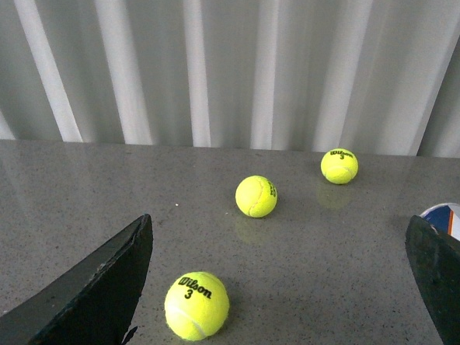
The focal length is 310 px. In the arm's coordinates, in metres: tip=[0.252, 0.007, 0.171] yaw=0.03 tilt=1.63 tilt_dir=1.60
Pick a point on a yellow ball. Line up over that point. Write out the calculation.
Yellow ball: at (197, 302)
Where the gripper would land: below the image
Offset right in the image ≈ -0.053 m
Offset up in the image ≈ 0.134 m
Image right, in the arm's axes = (cos(yaw), sin(yaw)) = (cos(0.03), sin(0.03)) = (1.000, 0.030)
Image up, in the arm's axes = (-sin(yaw), cos(yaw)) = (-0.030, 1.000)
Move = offset right · image right + offset up · image up = -0.053 · (1.000, 0.030) + 0.134 · (-0.030, 1.000) = (-0.057, 0.132) m
Target = tip + move = (0.252, 0.007) + (-0.057, 0.132) = (0.195, 0.139) m
Length of the move = √((-0.057)² + 0.132²) = 0.144 m
Lined up to begin with (within 0.02 m)? 0.144 ≥ 0.02, so no
